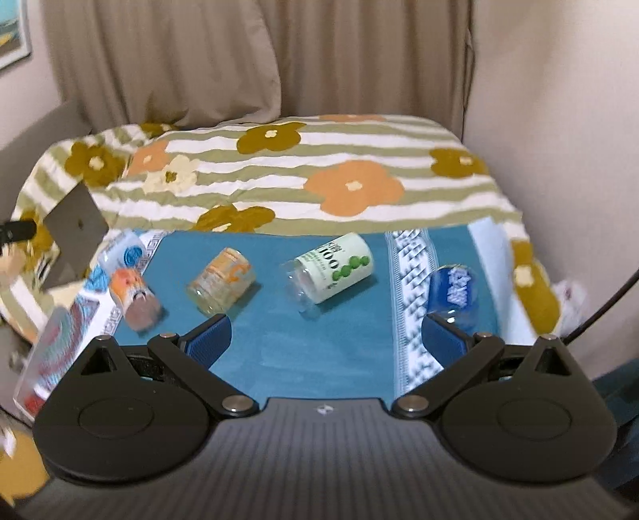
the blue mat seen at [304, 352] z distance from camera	0.331m
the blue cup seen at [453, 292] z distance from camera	0.305m
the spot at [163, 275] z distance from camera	0.424m
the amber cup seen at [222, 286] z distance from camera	0.342m
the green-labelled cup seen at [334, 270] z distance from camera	0.347m
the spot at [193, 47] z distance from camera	1.074m
